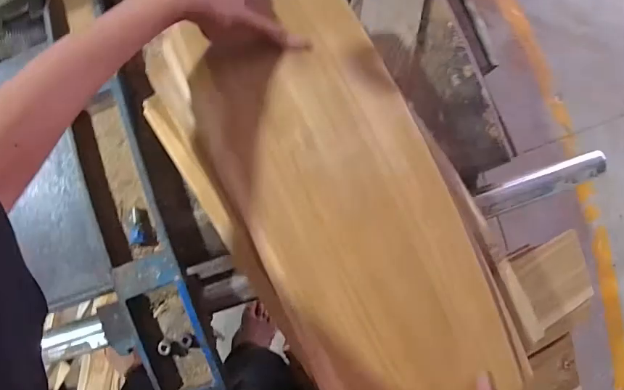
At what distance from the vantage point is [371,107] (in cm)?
44.9

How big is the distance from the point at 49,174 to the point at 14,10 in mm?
283

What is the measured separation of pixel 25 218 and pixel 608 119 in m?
2.081

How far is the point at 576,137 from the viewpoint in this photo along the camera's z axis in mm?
1608

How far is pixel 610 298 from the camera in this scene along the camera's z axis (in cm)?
154.5

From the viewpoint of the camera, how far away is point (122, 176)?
20.46 inches

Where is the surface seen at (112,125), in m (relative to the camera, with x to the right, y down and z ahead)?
(-0.247, -0.092, 0.515)

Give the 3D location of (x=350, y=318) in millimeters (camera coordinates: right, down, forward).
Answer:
(35, 112, 397)

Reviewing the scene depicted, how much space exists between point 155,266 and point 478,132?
46.4cm

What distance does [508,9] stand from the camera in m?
1.660

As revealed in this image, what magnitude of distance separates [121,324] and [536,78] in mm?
1744

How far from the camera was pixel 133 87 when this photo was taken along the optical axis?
550 millimetres

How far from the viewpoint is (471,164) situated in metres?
0.598

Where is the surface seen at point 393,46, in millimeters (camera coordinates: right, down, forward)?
(112, -205, 586)

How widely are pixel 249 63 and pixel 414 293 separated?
281 millimetres

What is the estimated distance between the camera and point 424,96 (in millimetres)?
597

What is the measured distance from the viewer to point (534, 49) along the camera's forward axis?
165.2 cm
